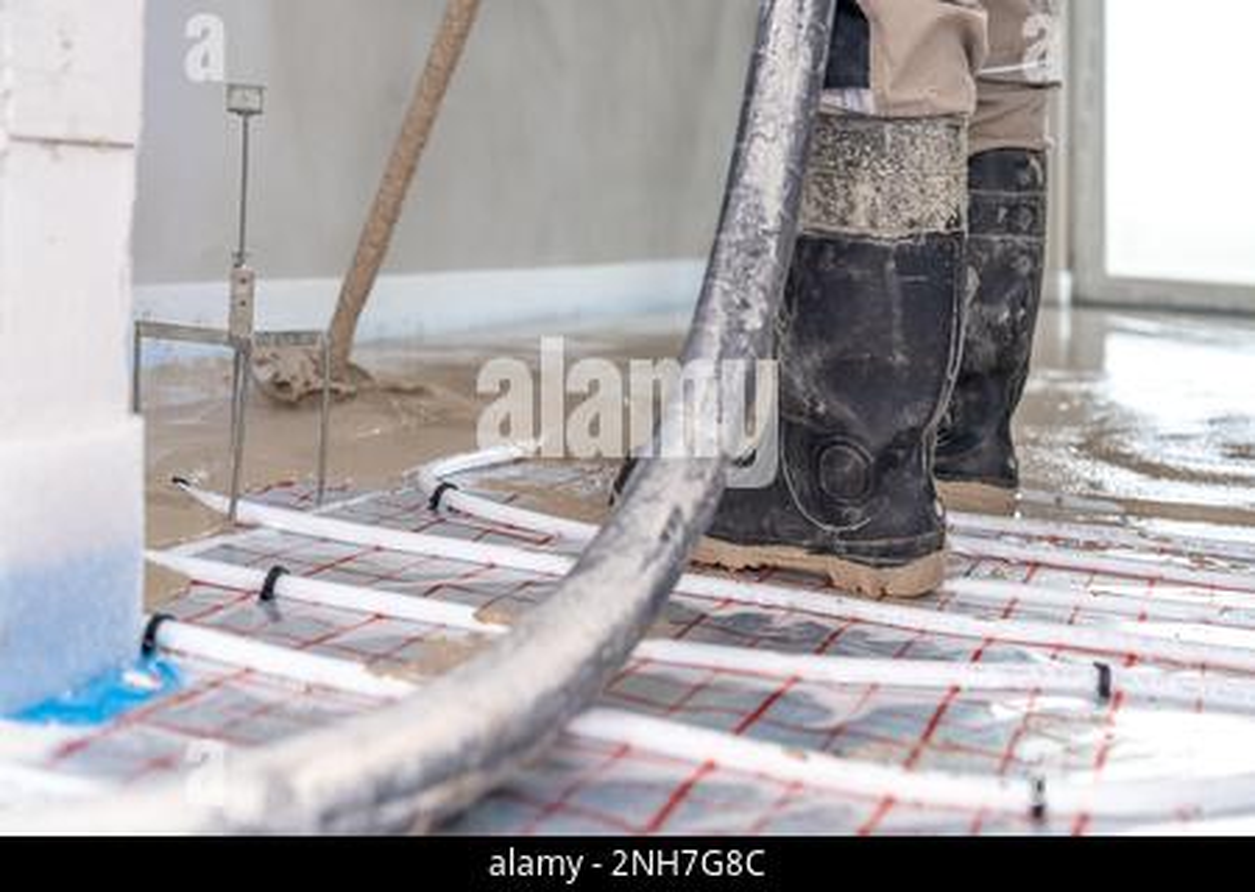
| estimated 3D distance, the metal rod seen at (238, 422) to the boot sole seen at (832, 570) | 0.51 m |
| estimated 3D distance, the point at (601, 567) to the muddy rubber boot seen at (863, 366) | 0.42 m |
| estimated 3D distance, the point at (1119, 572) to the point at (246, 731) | 0.81 m |
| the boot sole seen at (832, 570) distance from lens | 1.93 m |
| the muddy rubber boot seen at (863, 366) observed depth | 1.90 m |
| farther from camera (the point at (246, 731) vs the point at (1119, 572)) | the point at (1119, 572) |
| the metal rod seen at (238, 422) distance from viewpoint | 2.01 m |
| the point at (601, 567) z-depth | 1.56 m |
